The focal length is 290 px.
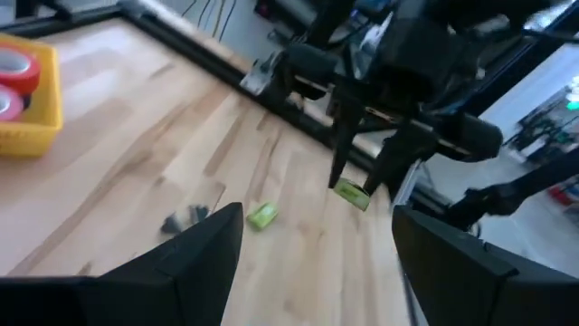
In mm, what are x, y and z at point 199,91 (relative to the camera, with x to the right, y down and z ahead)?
(-187, -151, 592)

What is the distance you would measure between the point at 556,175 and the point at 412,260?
2.491 feet

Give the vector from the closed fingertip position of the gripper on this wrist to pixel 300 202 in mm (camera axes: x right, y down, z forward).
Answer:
(6, 46, 419)

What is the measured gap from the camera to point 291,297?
0.385 m

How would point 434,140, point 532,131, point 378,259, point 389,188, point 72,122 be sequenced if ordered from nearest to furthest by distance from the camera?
point 434,140 < point 72,122 < point 378,259 < point 389,188 < point 532,131

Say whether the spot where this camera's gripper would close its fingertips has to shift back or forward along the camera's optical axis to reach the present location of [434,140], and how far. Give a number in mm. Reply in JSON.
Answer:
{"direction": "forward", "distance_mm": 122}

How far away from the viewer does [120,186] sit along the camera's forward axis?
1.179ft

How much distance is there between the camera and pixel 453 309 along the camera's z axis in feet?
0.237

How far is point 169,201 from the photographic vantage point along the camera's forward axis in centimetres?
38.4

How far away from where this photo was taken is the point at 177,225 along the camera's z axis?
0.352 meters

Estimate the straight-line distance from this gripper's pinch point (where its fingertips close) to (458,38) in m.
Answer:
0.162

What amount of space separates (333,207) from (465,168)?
160.17 inches

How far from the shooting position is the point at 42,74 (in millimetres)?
359

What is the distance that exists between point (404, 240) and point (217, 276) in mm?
60

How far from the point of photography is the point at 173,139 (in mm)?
463

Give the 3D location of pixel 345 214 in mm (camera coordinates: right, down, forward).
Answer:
(105, 95, 580)

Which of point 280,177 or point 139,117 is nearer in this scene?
point 139,117

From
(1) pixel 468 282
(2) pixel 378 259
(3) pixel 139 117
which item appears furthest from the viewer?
(2) pixel 378 259

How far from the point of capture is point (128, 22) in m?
0.615

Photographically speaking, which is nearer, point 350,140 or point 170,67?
point 350,140

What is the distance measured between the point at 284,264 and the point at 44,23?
1.736 ft

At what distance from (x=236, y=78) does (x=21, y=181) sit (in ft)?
1.518

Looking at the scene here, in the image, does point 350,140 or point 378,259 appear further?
point 378,259

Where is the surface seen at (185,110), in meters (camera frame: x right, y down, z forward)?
(-0.192, -0.099, 0.525)

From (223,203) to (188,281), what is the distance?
0.376m

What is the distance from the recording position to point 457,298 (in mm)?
71

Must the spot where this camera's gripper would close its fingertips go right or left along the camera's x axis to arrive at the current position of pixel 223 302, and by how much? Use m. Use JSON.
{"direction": "left", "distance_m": 0.031}
